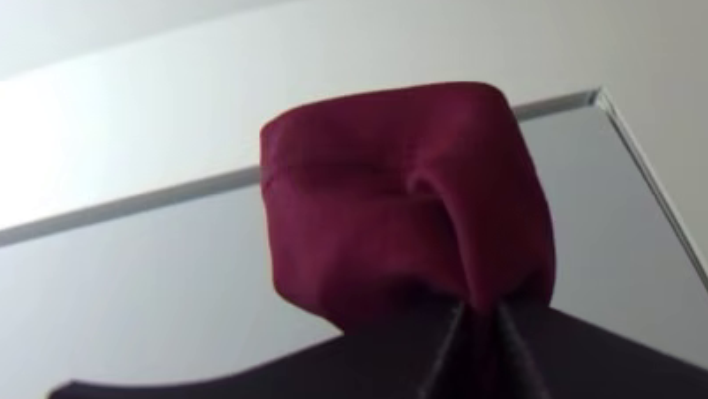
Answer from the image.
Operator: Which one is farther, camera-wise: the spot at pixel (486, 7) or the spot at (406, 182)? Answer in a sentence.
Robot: It's the spot at pixel (486, 7).
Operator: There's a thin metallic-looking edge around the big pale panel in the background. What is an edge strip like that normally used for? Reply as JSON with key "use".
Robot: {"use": "framing or trimming the edge of a panel"}
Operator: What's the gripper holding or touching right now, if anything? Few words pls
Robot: a dark red cloth
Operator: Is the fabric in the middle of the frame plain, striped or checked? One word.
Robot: plain
